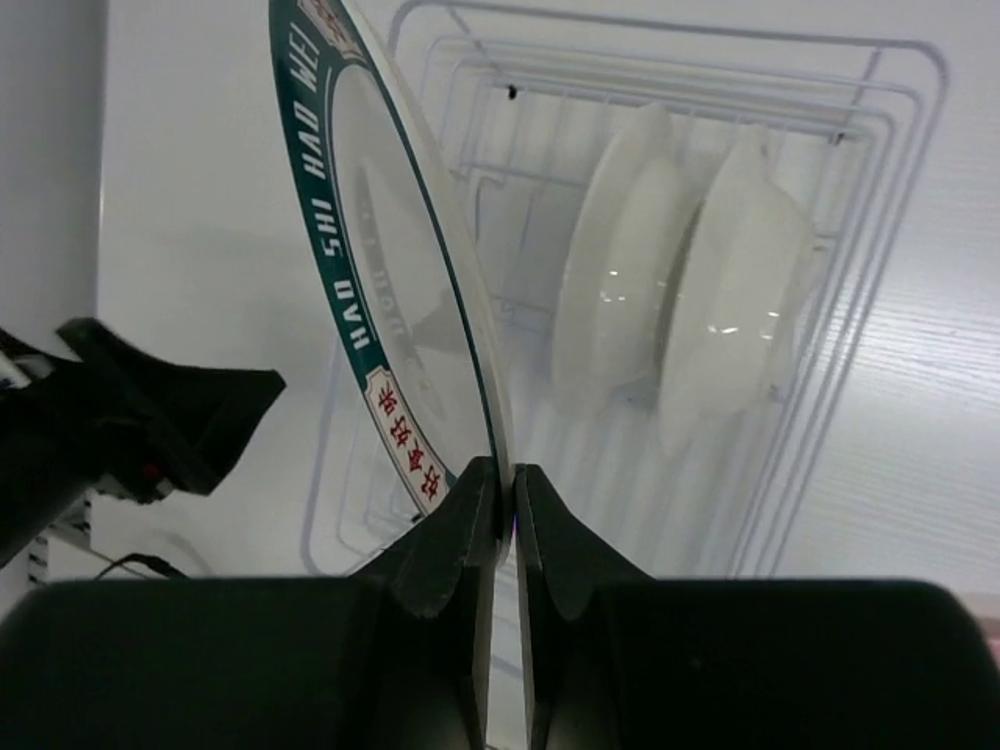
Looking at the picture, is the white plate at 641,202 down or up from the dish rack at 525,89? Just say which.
Down.
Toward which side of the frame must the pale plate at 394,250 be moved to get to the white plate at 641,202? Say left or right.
Right.
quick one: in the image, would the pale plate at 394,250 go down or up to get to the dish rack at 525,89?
Up.
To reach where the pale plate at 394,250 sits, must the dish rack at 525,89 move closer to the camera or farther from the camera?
Closer.
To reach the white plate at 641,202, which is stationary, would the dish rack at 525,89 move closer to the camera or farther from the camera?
Closer.
